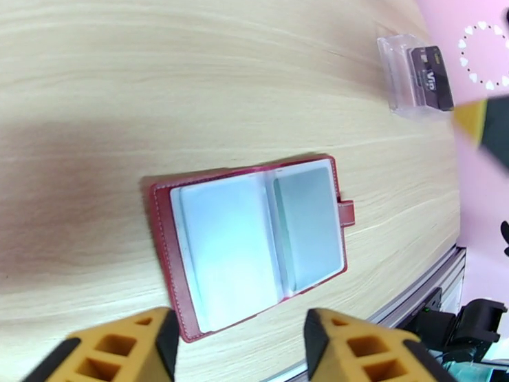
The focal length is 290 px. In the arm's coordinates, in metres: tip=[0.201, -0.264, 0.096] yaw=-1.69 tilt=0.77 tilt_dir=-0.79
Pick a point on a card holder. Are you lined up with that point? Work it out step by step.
Card holder: pixel (255, 239)
Where the gripper would land if lowered straight down: (166, 273)
Error right in the image ≈ 0.059 m
Error up in the image ≈ 0.018 m
Image right, in the arm's axes = (cos(yaw), sin(yaw)) = (cos(-1.69), sin(-1.69)) = (-0.119, -0.993)
Image up, in the arm's axes = (-sin(yaw), cos(yaw)) = (0.993, -0.119)
Move = error right * image right + error up * image up = 0.059 * (-0.119, -0.993) + 0.018 * (0.993, -0.119) = (0.011, -0.061) m
Goal = tip + move = (0.201, -0.264) + (0.011, -0.061) = (0.212, -0.325) m
Distance to move = sqrt(0.011^2 + (-0.061)^2) = 0.062 m
Lined up (within 0.02 m)? 0.062 >= 0.02, so no
